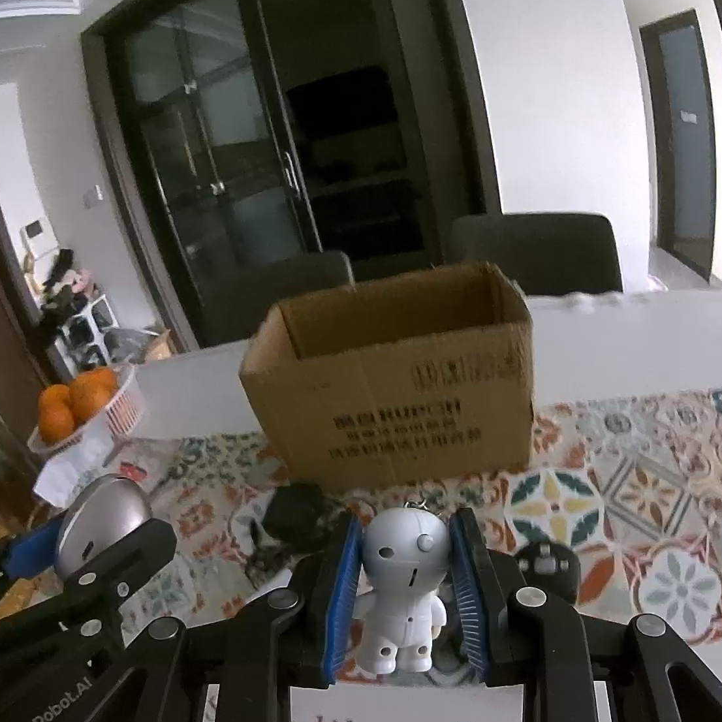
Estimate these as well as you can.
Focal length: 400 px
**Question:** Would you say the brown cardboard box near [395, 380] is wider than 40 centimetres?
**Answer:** Nope

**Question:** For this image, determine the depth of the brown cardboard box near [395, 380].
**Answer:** 30 centimetres

